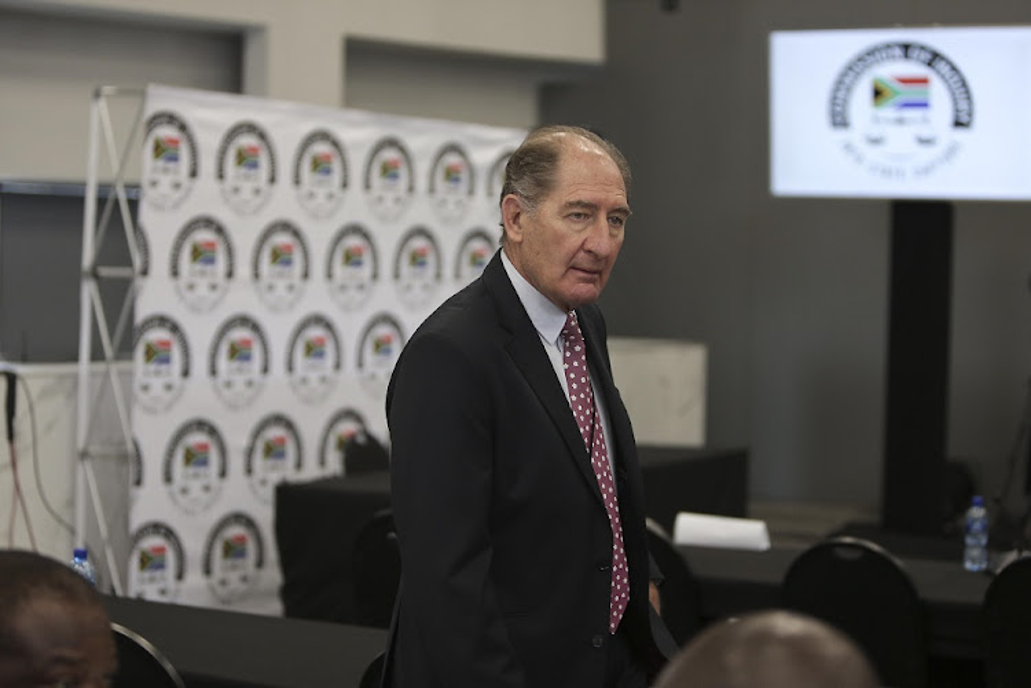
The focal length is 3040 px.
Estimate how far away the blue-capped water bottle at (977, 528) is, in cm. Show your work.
Endpoints: (976, 495), (975, 571)
Actual size ≈ 22.8 cm
Size in pixels = √((976 − 975)² + (571 − 495)²) = 76 px
Depth = focal length × actual size / size in pixels = 3040 × 22.8 / 76 = 912.0 cm
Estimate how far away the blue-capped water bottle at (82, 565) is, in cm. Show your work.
Endpoints: (77, 547), (90, 582)
Actual size ≈ 8.9 cm
Size in pixels = √((90 − 77)² + (582 − 547)²) = 37 px
Depth = focal length × actual size / size in pixels = 3040 × 8.9 / 37 = 731.2 cm
